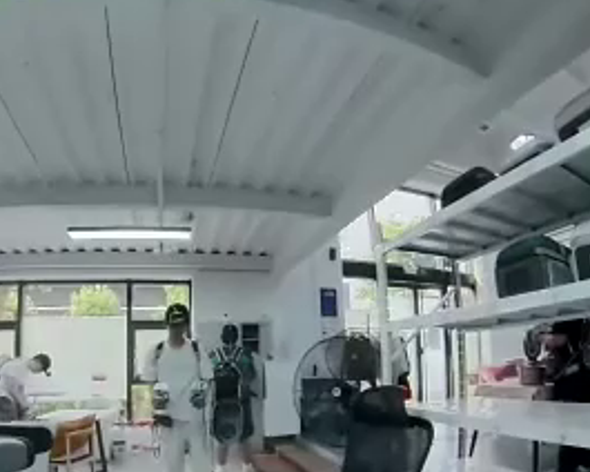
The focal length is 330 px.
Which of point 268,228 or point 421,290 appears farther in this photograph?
point 421,290

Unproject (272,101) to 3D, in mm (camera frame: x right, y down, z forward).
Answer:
(-125, -885, 2263)

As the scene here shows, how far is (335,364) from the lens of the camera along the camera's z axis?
4733 mm

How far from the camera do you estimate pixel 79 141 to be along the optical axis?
2222 millimetres

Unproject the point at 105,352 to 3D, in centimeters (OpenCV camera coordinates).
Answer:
(-255.9, 148.1, 385.5)

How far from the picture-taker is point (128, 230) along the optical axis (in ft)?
9.51

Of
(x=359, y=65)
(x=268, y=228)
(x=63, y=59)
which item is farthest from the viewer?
(x=268, y=228)

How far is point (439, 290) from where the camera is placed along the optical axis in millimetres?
6705

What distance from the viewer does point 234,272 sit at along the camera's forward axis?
4.83 metres

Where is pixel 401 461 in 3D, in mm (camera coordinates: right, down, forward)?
(487, 888, 1170)

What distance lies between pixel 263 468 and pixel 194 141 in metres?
3.23

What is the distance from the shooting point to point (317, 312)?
509.7 cm

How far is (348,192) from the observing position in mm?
3267

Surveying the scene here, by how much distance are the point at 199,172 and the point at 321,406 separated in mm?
3503

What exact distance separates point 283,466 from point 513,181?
3.29 meters

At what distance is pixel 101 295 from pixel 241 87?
3532mm

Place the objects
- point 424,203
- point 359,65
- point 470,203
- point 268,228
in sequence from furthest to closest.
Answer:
1. point 424,203
2. point 268,228
3. point 359,65
4. point 470,203

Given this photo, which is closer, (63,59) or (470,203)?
(470,203)

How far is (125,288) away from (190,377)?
276.0cm

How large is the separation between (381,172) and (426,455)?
2187 millimetres

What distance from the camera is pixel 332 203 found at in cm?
352.8

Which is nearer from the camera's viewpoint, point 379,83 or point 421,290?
point 379,83

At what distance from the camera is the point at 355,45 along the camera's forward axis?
6.238ft
